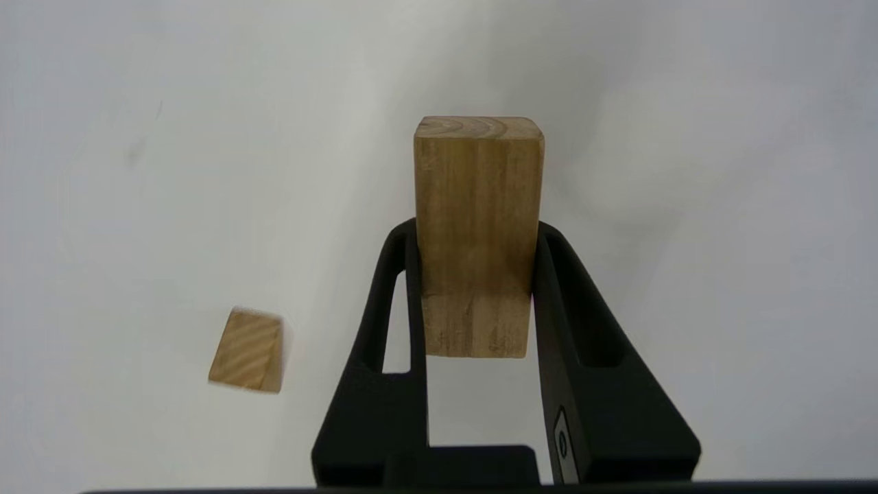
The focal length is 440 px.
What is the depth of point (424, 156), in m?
0.099
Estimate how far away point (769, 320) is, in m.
0.196
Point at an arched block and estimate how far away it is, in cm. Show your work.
Pixel: (478, 234)
Endpoints: (418, 237), (536, 237)
Span in pixels = 536 - 418 = 118 px
Actual span ≈ 2.9 cm
Depth = focal length × actual span / span in pixels = 440 × 2.9 / 118 = 10.8 cm
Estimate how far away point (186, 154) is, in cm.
18.4
